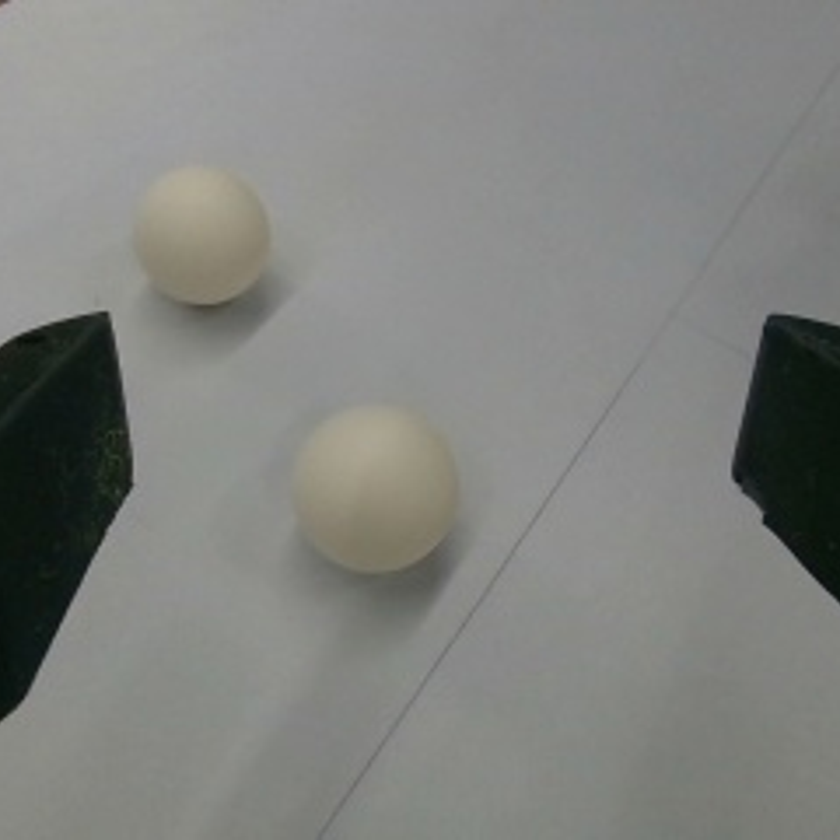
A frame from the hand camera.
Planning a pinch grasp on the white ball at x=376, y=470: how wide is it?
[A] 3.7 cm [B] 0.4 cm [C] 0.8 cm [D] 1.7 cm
A
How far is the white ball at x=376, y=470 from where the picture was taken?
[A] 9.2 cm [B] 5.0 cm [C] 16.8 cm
C
